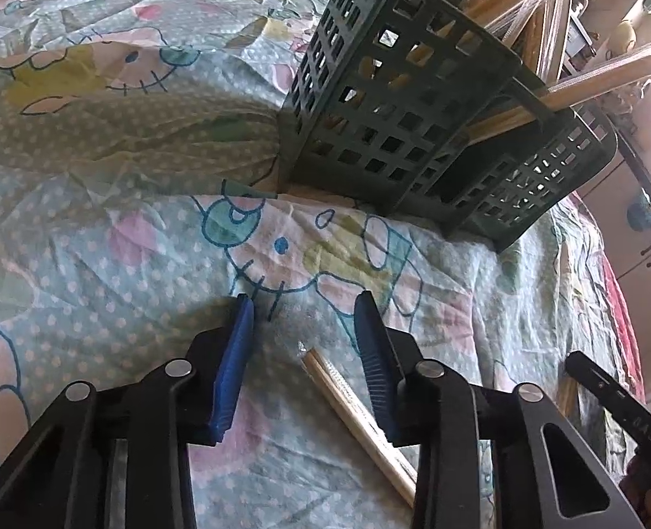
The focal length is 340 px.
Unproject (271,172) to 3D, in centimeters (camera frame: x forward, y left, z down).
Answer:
(15.3, 2.5, -4.3)

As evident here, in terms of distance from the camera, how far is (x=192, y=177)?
0.421 ft

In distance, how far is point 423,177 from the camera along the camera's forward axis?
16.0 cm

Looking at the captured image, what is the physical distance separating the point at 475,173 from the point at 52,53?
234mm

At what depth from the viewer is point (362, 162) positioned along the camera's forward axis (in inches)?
5.84

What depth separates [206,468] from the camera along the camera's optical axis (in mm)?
86

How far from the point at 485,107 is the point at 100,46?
7.70 inches

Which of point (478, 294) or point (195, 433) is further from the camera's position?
point (478, 294)

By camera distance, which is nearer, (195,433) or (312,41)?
(195,433)

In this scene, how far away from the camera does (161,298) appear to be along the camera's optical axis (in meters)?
0.10

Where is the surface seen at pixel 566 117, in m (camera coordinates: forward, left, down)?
(0.122, -0.118, -0.065)

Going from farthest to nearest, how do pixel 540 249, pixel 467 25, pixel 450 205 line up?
pixel 540 249 → pixel 450 205 → pixel 467 25

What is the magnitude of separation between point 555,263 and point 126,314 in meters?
0.30

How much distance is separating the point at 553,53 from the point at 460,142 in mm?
104

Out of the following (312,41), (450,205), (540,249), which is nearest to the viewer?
(312,41)

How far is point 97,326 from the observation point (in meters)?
0.09

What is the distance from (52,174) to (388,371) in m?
0.14

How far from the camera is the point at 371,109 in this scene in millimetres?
123

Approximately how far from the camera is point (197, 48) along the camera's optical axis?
0.17 meters

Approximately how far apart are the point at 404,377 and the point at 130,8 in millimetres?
281

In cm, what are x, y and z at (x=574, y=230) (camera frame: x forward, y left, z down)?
(31.4, -28.6, -2.9)

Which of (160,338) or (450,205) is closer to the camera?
(160,338)

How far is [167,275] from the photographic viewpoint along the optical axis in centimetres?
10.7
